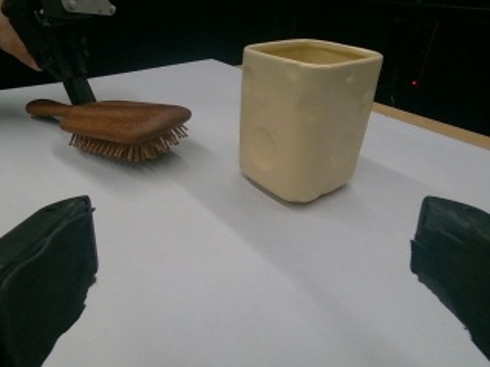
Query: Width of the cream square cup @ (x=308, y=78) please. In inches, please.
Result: Around 3.7 inches
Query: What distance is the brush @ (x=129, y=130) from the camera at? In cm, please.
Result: Around 28.7 centimeters
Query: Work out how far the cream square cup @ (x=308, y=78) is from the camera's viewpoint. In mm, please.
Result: Around 209 millimeters
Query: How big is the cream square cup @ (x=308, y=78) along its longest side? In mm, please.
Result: Around 137 millimeters
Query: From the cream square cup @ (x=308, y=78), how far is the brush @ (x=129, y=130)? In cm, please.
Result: Around 15.6 centimeters
